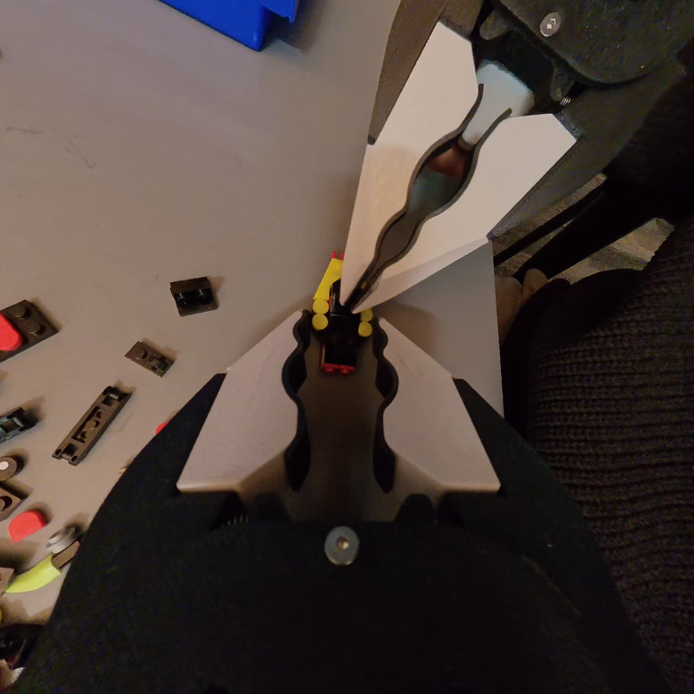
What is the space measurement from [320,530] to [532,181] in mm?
130

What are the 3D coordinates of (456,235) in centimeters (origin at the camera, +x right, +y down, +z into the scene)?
(4.4, -4.4, 11.6)

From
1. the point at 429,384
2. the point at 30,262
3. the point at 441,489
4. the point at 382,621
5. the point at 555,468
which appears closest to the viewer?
the point at 382,621

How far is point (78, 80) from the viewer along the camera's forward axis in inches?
5.63

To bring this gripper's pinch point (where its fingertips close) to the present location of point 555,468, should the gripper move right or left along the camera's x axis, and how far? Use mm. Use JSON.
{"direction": "right", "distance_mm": 106}

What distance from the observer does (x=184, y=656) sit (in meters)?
0.039

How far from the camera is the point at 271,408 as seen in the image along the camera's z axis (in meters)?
0.082

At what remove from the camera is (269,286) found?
0.151 meters

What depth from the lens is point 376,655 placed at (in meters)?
0.039

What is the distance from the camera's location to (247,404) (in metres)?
0.083

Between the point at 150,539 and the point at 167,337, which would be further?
the point at 167,337

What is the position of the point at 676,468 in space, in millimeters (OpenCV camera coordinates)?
(145, 53, 128)

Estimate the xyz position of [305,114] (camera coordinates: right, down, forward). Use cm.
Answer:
(-2.6, -14.9, 18.7)

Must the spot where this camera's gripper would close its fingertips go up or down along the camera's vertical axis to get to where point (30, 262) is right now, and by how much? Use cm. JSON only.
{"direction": "up", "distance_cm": 2.0}

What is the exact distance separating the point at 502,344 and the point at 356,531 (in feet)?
0.735

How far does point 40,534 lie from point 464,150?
238mm

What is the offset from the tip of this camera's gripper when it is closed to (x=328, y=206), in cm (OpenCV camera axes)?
(-1.1, -7.0, 2.4)

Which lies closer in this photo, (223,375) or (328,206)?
(223,375)

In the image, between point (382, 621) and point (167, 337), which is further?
point (167, 337)

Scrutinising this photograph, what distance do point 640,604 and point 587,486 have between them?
0.047m

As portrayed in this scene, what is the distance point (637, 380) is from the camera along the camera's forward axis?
0.458ft

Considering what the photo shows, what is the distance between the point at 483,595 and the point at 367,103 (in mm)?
269

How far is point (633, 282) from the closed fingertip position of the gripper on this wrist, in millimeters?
171

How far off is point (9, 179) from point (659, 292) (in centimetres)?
31.7

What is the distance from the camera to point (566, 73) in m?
0.097

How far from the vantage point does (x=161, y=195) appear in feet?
0.471

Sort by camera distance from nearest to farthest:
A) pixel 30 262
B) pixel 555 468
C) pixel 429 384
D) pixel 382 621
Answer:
pixel 382 621 < pixel 429 384 < pixel 30 262 < pixel 555 468
